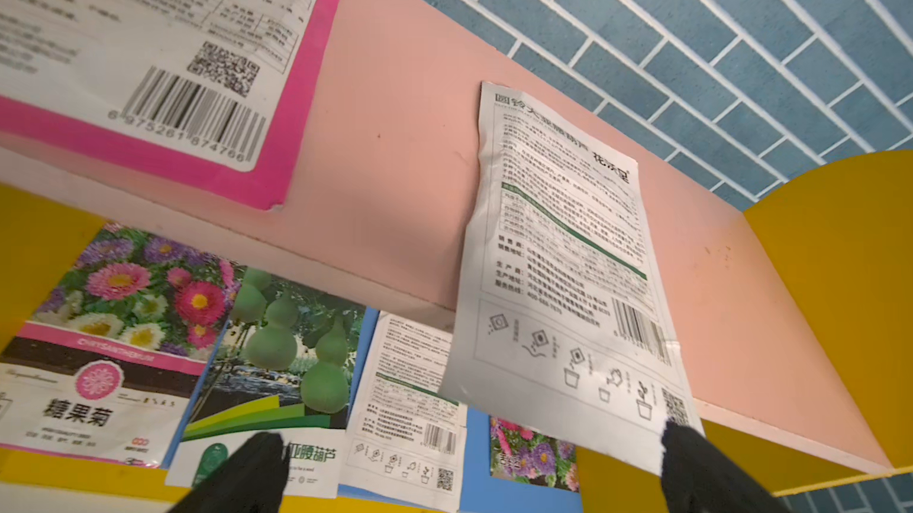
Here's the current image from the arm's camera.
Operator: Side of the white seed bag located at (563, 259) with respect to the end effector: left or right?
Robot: Right.
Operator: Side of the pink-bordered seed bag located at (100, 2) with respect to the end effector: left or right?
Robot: Left.
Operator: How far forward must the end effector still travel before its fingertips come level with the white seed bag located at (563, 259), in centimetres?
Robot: 7.6 cm.
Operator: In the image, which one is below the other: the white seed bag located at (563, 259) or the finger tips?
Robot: The finger tips.
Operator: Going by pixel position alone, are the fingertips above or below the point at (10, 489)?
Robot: Above.
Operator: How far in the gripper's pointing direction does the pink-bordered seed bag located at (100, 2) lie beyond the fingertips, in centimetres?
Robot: 7.1 cm.
